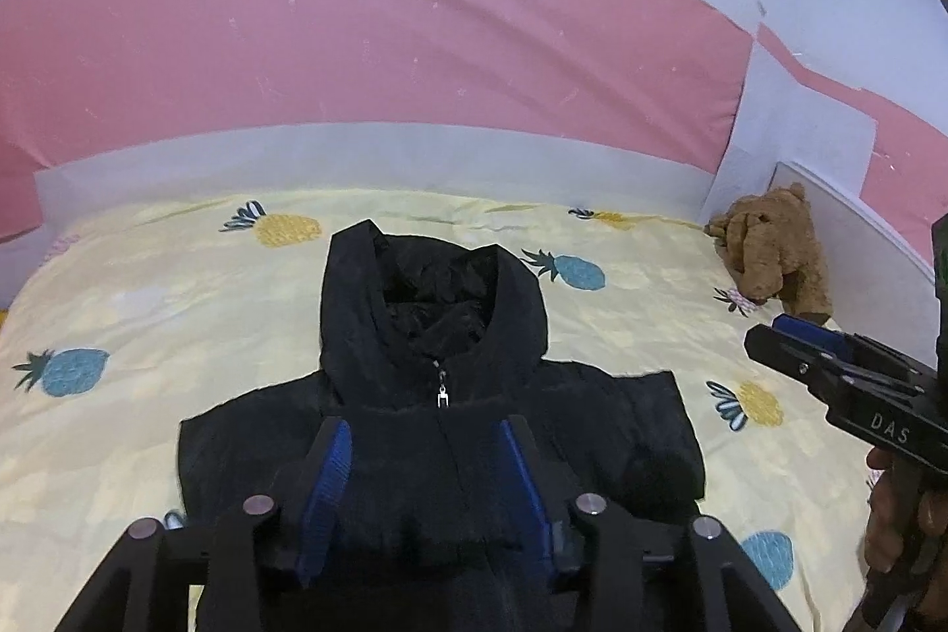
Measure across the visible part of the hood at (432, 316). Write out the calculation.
Physical size ≈ 25.4 cm
Edges: (320, 310), (547, 324)
Size in the image = √((547 - 320)² + (324 - 310)²) = 227 px
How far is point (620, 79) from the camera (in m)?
0.682
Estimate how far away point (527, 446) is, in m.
0.098
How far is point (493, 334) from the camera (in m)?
0.434
